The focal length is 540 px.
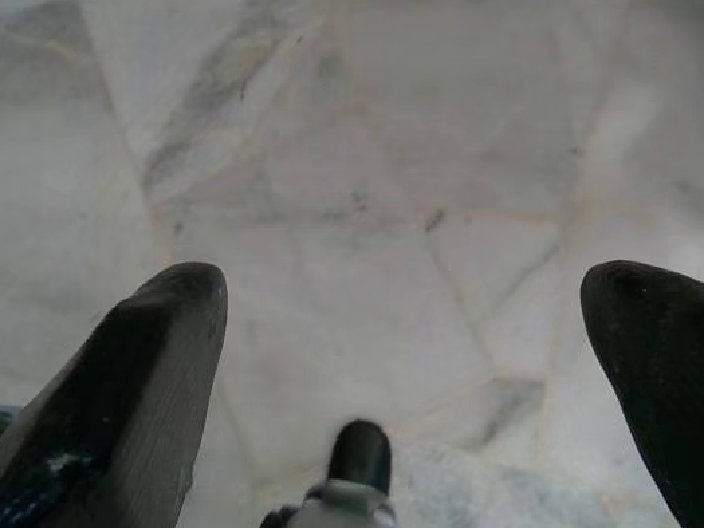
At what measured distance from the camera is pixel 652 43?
30.98 inches

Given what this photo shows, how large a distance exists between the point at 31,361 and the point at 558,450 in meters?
0.658

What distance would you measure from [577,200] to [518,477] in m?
0.336

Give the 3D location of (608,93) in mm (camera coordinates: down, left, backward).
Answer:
(-229, -341, -736)

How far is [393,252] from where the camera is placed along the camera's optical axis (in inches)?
26.50

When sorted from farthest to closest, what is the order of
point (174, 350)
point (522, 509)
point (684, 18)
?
point (684, 18) > point (522, 509) > point (174, 350)

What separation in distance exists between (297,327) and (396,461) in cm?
19.3

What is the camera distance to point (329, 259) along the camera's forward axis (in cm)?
67.9

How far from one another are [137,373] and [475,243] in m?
0.635

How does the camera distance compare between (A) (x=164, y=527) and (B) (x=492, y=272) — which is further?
(B) (x=492, y=272)

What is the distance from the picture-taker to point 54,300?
70.2 cm

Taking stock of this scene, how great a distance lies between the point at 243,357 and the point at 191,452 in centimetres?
59.5

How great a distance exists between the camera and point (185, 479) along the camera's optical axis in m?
0.084

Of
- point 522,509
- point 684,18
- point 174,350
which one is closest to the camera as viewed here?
point 174,350

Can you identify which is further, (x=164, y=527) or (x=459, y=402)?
(x=459, y=402)

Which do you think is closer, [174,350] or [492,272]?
[174,350]

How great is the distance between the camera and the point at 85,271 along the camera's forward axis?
0.705 metres

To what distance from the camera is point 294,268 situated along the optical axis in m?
0.678

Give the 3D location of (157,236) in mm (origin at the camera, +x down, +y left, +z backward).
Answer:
(-36, 255, -701)

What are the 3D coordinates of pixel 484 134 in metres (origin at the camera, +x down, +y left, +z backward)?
(-0.165, -0.169, -0.699)

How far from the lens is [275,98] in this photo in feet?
2.327

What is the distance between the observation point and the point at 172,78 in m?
0.723

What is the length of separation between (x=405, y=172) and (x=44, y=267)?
0.494 metres
